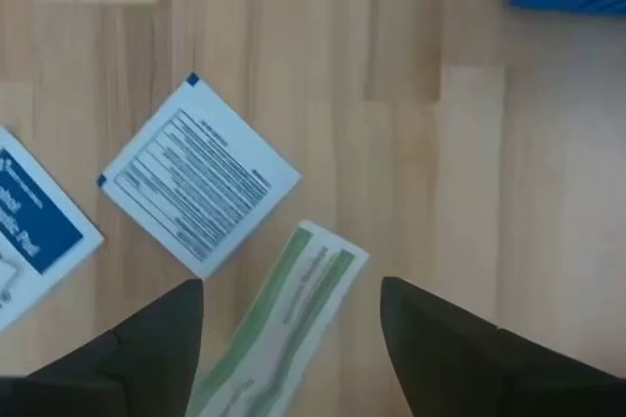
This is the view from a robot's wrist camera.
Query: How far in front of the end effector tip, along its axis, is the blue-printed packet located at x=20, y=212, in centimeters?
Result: 3.2 centimeters
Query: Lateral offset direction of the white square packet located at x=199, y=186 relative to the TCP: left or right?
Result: Left
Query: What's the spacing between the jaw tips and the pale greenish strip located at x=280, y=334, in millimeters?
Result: 37 millimeters
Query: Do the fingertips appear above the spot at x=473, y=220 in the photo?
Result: No
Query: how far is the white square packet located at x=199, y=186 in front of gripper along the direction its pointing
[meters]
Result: 0.036 meters
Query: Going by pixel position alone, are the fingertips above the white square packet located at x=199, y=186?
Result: No
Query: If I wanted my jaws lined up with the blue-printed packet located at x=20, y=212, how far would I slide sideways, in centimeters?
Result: Left 9.0 centimeters
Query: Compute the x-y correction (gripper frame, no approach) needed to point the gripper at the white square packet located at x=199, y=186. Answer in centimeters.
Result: Left 3.0 centimeters and up 2.0 centimeters
